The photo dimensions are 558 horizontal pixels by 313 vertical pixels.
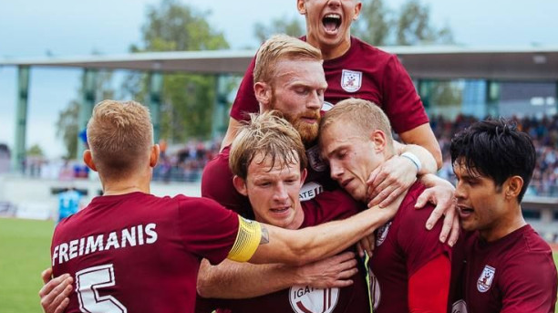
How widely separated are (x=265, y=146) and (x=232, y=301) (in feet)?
2.94

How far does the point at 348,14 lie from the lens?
5764mm

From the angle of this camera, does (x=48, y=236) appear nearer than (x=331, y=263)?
No

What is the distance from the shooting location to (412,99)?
571 cm

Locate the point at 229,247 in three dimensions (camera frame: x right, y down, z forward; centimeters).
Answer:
(-24, 44, 399)

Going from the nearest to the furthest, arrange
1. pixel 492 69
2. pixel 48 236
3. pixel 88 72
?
pixel 48 236 < pixel 492 69 < pixel 88 72

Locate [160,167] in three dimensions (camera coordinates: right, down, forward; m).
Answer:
(-7.67, 0.71, 54.36)

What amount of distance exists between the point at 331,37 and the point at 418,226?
2.00 meters

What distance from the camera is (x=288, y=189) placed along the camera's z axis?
4156 mm

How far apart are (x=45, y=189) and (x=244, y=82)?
53.5 m

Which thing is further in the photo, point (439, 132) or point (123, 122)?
point (439, 132)

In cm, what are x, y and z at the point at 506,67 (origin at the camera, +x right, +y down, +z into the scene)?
(1361, -535, 4942)

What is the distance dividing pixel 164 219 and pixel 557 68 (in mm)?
48681

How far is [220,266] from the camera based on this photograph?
171 inches

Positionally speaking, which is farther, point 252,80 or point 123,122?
point 252,80

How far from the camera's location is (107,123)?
3.92 m

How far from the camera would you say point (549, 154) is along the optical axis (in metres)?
48.5

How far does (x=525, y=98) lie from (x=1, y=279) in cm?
4478

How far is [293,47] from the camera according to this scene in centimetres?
465

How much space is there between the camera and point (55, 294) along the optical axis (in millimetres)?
3983

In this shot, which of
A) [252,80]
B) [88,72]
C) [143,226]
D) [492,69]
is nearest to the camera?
[143,226]

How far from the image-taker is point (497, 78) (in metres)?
53.5

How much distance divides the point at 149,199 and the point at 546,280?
1924 mm
